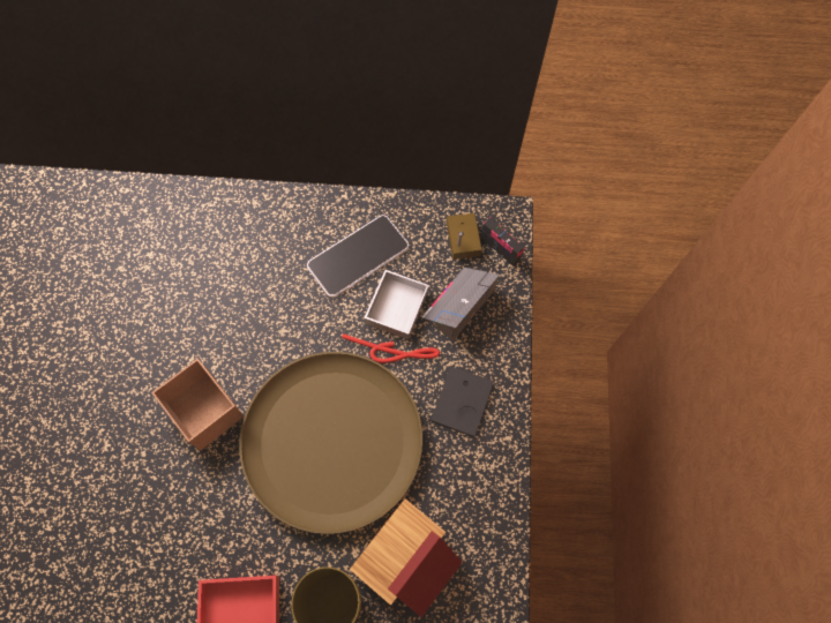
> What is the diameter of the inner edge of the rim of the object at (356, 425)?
Roughly 239 millimeters.
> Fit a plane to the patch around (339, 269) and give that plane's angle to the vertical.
Roughly 90°.
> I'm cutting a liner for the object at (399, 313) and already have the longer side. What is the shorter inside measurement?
Roughly 63 millimeters.
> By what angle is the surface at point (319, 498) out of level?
Roughly 0°.
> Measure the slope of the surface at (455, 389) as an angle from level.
Roughly 0°.
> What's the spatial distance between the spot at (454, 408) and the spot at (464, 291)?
Roughly 170 millimeters.
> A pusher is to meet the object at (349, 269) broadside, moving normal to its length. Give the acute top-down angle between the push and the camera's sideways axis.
Roughly 52°.
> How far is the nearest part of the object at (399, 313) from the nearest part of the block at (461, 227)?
Roughly 64 millimeters.
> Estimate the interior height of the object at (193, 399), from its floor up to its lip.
Roughly 59 millimeters.
